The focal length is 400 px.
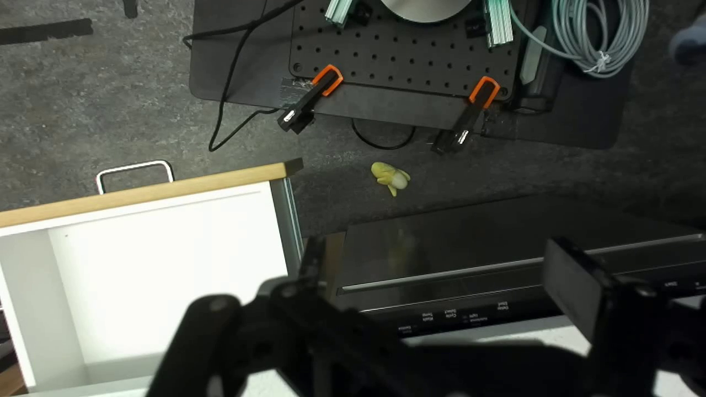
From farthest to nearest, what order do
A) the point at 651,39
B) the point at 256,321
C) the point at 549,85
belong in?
the point at 651,39 > the point at 549,85 > the point at 256,321

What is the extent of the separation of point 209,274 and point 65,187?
1023 mm

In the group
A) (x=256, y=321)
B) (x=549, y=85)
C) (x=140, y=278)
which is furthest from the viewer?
(x=140, y=278)

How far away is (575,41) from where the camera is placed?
51.8cm

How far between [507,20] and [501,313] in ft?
1.227

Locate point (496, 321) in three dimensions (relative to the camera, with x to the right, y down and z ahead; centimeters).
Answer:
(18.3, 15.7, 52.1)

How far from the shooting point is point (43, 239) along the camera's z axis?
2.030 ft

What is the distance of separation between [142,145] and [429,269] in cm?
106.1

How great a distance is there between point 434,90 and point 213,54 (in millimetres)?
307

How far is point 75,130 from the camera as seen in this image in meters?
1.308

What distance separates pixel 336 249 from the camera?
1.009 meters

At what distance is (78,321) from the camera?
642mm

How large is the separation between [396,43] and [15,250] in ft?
1.971

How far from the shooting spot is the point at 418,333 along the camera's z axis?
1.718 feet

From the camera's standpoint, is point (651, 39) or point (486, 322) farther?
point (651, 39)

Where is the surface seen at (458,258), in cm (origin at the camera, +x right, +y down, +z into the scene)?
(18.4, 10.4, 71.2)

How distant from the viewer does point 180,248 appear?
2.047 ft

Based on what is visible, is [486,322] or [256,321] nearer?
[256,321]

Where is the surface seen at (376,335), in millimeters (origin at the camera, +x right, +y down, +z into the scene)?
(5, 30, 90)

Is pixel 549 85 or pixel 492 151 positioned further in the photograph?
pixel 492 151

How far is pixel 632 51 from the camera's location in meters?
0.532

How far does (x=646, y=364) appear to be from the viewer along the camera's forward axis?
0.081 metres

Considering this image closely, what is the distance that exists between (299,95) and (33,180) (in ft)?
4.110
